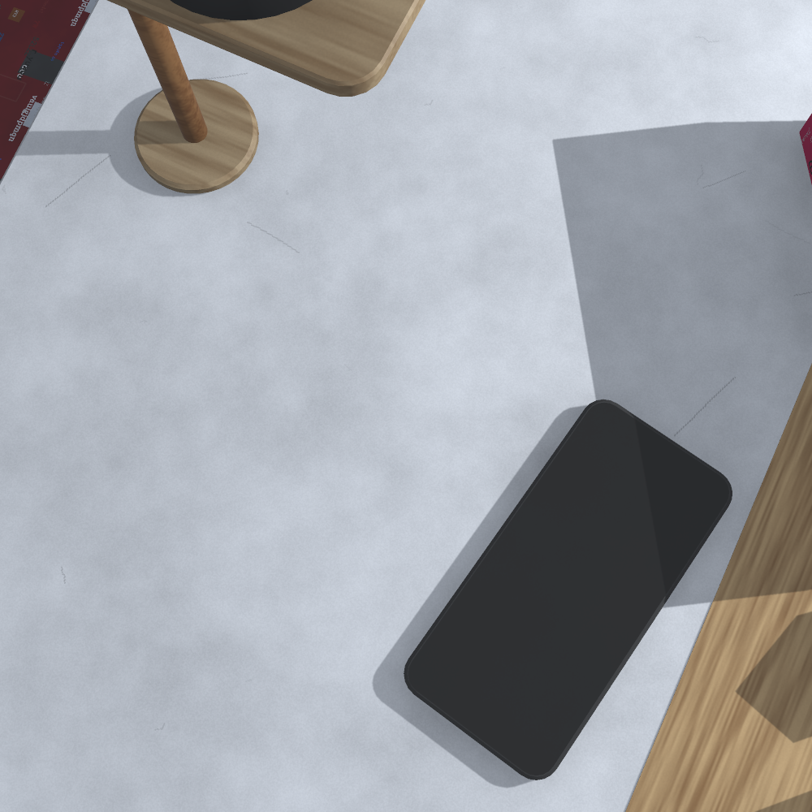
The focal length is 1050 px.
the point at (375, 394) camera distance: 493 millimeters.
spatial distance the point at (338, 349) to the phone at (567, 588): 153 millimeters.
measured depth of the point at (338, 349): 499 millimeters.
